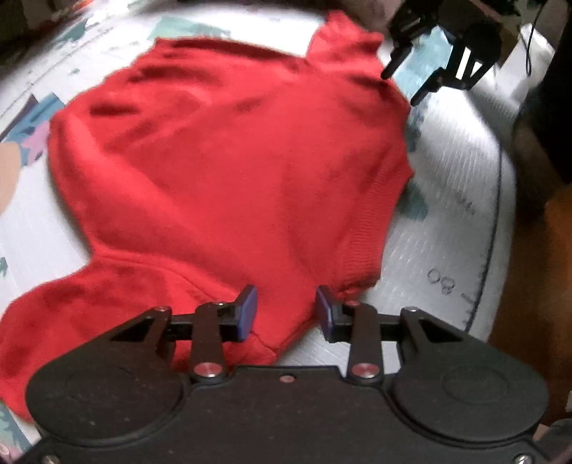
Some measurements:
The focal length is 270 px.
the sleeve at (x=72, y=314) camera distance ... 14.0 cm
measured distance the printed play mat at (x=447, y=214) to the red sweater at (x=232, y=161) ... 20.4 cm
point (x=351, y=210) distance to camera ... 20.1 cm
depth diff point (x=201, y=58) - the printed ruler scale at (x=442, y=282) ... 8.6 cm
the red sweater at (x=232, y=161) observed depth ... 21.1 cm
the printed play mat at (x=447, y=214) camera distance ... 22.2 cm
point (x=375, y=187) depth from viewpoint ... 21.2 cm
Euclidean the printed ruler scale at (x=442, y=282)–the sleeve at (x=72, y=314) ... 29.6 cm
